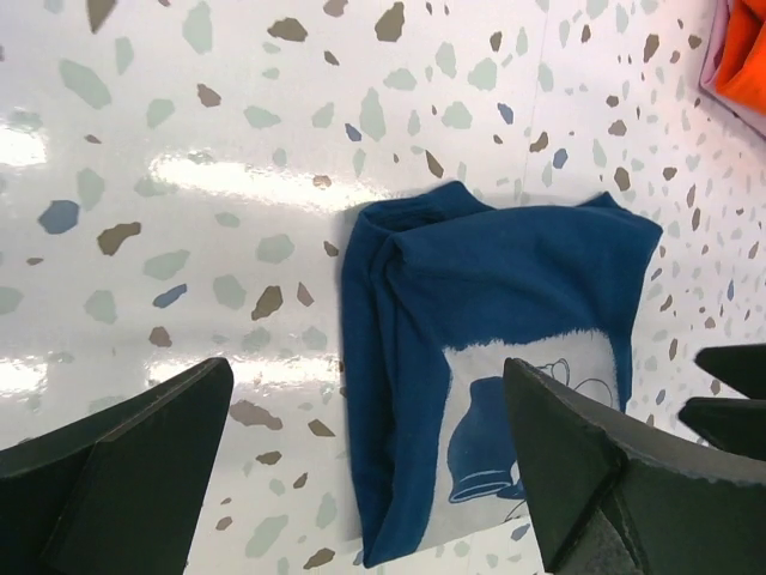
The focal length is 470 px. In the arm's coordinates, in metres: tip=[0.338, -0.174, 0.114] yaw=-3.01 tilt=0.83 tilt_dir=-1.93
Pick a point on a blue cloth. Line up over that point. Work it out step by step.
Blue cloth: at (459, 284)
Going straight down, the gripper lands at: (277, 314)
Gap right in the picture ≈ 0.097 m
Gap up in the picture ≈ 0.013 m
Picture right, in the arm's axes = (cos(yaw), sin(yaw)) = (cos(-3.01), sin(-3.01)) = (-0.991, -0.131)
Picture up, in the arm's axes = (-sin(yaw), cos(yaw)) = (0.131, -0.991)
Move = gap right · picture right + gap up · picture up = 0.097 · (-0.991, -0.131) + 0.013 · (0.131, -0.991) = (-0.094, -0.026) m
New position = tip + move = (0.338, -0.174) + (-0.094, -0.026) = (0.244, -0.200) m
Distance to move = √((-0.094)² + (-0.026)²) = 0.098 m
Lined up before the move (within 0.02 m)? 0.098 ≥ 0.02, so no
